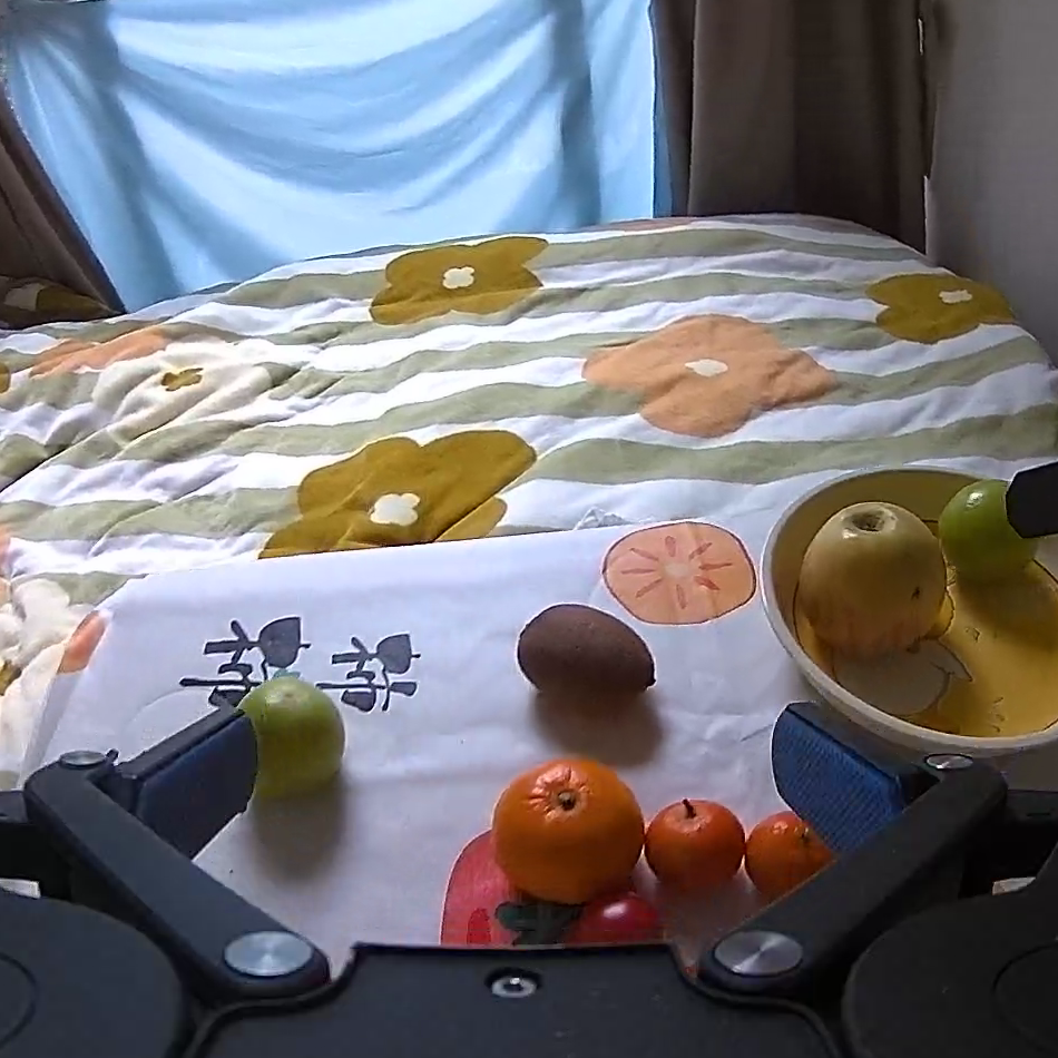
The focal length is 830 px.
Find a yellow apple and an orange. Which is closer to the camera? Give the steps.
Yellow apple: pixel (871, 591), depth: about 34.2 cm
Orange: pixel (568, 828), depth: about 28.6 cm
Comparison: 28.6 < 34.2
Closer: orange
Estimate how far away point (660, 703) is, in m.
0.377
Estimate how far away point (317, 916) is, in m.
0.307
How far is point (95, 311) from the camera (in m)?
1.530
